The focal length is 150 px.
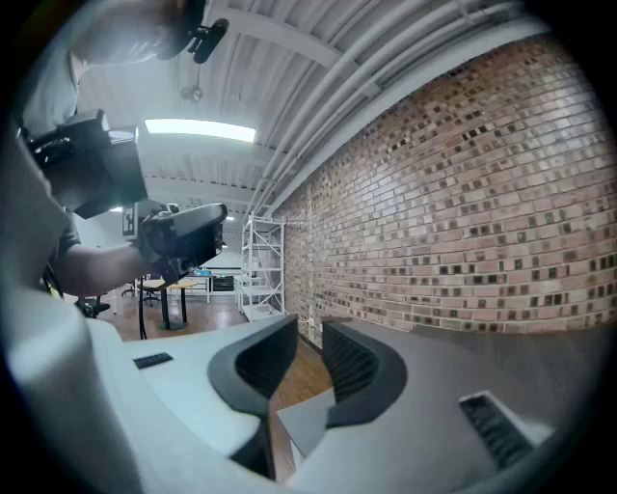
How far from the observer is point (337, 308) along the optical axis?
1.331 metres

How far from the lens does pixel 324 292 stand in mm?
1531

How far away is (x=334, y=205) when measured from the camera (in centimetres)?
147.2

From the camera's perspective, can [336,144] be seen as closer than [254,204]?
Yes

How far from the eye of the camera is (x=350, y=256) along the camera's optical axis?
124.6 cm

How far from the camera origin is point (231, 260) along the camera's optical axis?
170.91 inches

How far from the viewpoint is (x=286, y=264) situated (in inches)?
95.74

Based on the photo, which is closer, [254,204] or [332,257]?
[332,257]

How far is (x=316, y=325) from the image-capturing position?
1618 mm

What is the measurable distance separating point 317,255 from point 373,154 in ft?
3.797

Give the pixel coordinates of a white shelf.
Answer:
(261, 266)

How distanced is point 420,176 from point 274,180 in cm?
215.9

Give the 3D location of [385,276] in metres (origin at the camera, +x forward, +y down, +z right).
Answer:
(0.947, 0.216, 0.535)

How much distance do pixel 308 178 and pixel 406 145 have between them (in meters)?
1.403

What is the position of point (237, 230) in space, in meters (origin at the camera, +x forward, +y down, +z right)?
(4.406, -0.500, -2.287)

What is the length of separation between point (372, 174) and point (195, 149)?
2.323m

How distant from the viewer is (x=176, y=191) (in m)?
2.498

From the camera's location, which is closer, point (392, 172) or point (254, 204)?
point (392, 172)
